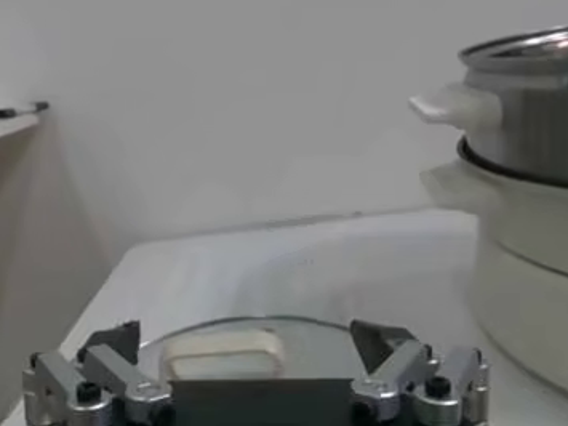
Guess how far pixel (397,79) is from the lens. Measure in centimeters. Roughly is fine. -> Around 68 cm.
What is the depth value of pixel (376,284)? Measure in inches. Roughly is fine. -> That's 22 in.
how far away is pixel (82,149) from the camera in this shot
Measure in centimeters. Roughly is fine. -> The camera is 71 cm from pixel (82,149).
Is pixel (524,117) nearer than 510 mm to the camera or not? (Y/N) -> Y
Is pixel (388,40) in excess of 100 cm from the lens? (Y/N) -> N
